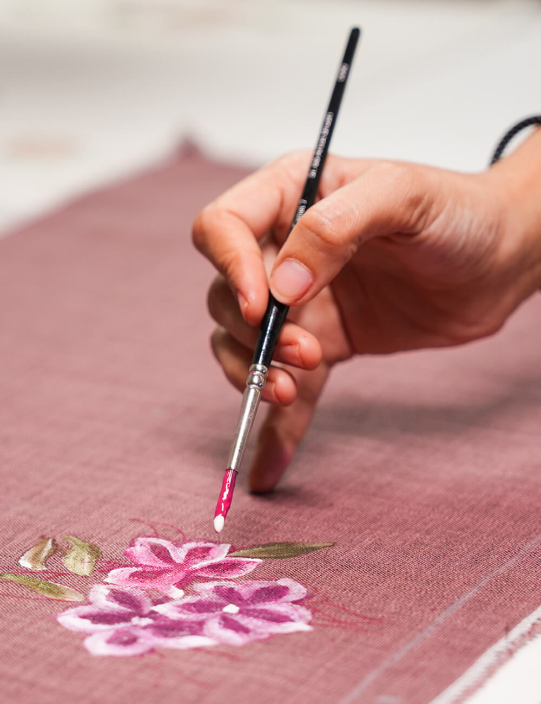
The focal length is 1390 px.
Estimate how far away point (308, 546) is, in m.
0.44
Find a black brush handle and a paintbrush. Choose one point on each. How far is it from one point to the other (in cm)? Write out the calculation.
Black brush handle: pixel (305, 201), depth ≈ 49.4 cm
Paintbrush: pixel (274, 305), depth ≈ 46.3 cm
Offset in the image plane ≈ 3.9 cm
Depth offset = 49.4 − 46.3 = 3.1 cm
Total distance = √(offset in the image plane² + depth offset²) = √(3.9² + 3.1²) = 5.0 cm
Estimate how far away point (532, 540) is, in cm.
43.4
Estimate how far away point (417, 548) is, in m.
0.43
